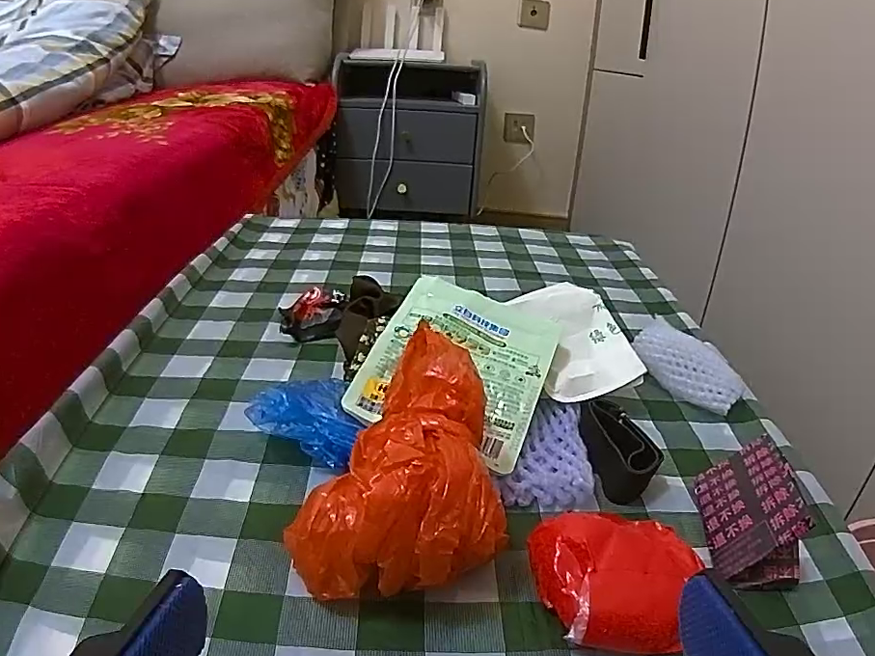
Of the blue bag @ (301, 420) and the dark patterned wrapper, the camera is farther from the blue bag.
Ranking the grey nightstand and the orange plastic bag @ (406, 492) by depth, the farther comes out as the grey nightstand.
The vector from the dark patterned wrapper @ (759, 515) to the black pouch @ (623, 453) has a length of 8.9 cm.
From the lens, the black pouch is about 32.7 cm away.
Of the green packet and the red bag @ (603, 579), the lower depth value goes to the red bag.
